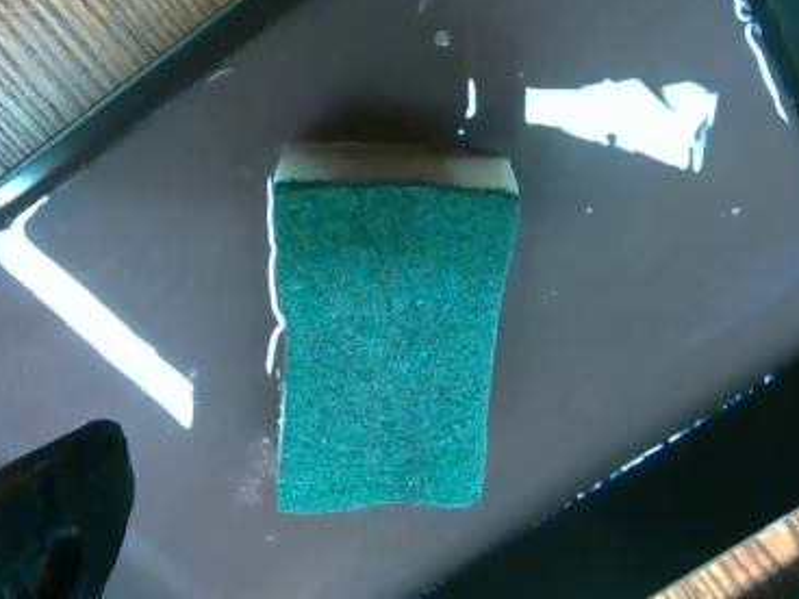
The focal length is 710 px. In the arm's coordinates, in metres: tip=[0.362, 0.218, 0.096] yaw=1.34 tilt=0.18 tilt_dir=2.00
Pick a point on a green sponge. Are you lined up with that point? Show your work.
Green sponge: at (389, 339)
Going straight down, the gripper lands at: (425, 260)
Error right in the image ≈ -0.009 m
Error up in the image ≈ -0.020 m
Image right, in the arm's axes = (cos(yaw), sin(yaw)) = (cos(1.34), sin(1.34)) = (0.229, 0.973)
Image up, in the arm's axes = (-sin(yaw), cos(yaw)) = (-0.973, 0.229)
Move = error right × image right + error up × image up = -0.009 × (0.229, 0.973) + (-0.020) × (-0.973, 0.229) = (0.017, -0.013) m
New position = tip + move = (0.362, 0.218) + (0.017, -0.013) = (0.379, 0.205) m
Distance to move = √(0.017² + (-0.013)²) = 0.021 m
Lined up (within 0.02 m)? 0.021 ≥ 0.02, so no
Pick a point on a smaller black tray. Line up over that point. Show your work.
Smaller black tray: at (797, 144)
Going straight down, the gripper lands at: (425, 260)
Error right in the image ≈ 0.105 m
Error up in the image ≈ 0.016 m
Image right, in the arm's axes = (cos(yaw), sin(yaw)) = (cos(1.34), sin(1.34)) = (0.229, 0.973)
Image up, in the arm's axes = (-sin(yaw), cos(yaw)) = (-0.973, 0.229)
Move = error right × image right + error up × image up = 0.105 × (0.229, 0.973) + 0.016 × (-0.973, 0.229) = (0.008, 0.106) m
New position = tip + move = (0.362, 0.218) + (0.008, 0.106) = (0.370, 0.324) m
Distance to move = √(0.008² + 0.106²) = 0.106 m
Lined up to begin with (within 0.02 m)? 0.106 ≥ 0.02, so no
